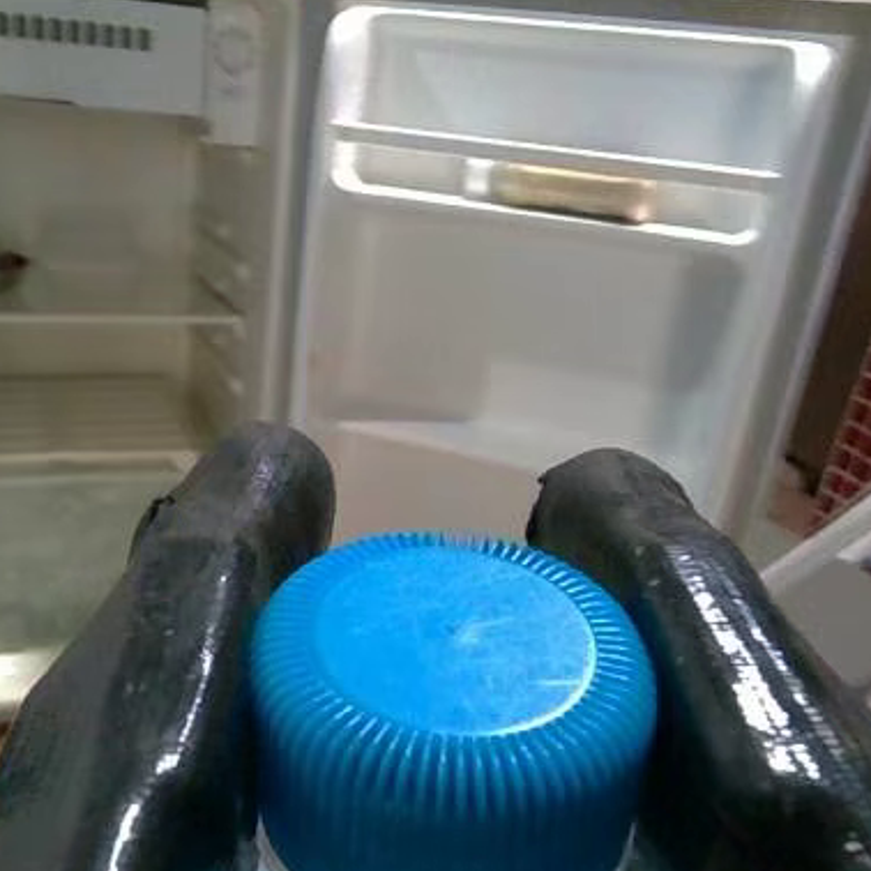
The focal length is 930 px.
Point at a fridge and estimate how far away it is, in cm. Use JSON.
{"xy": [478, 224], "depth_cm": 72.8}
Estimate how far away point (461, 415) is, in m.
0.847
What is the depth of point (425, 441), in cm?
81.0
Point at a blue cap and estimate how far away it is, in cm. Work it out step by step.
Location: (452, 685)
Endpoints: (261, 740), (648, 740)
Size in the image = 648 - 261 = 387 px
Physical size: about 2.7 cm
Depth = focal length * physical size / size in the image = 930 * 2.7 / 387 = 6.5 cm
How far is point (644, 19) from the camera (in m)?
0.721
